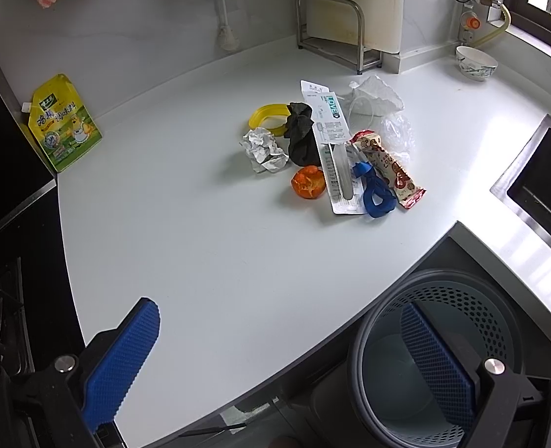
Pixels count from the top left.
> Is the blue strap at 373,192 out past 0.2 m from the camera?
yes
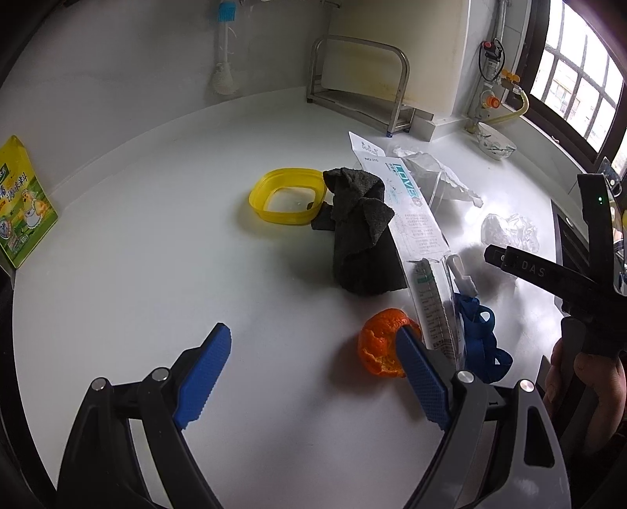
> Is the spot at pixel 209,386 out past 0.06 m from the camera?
yes
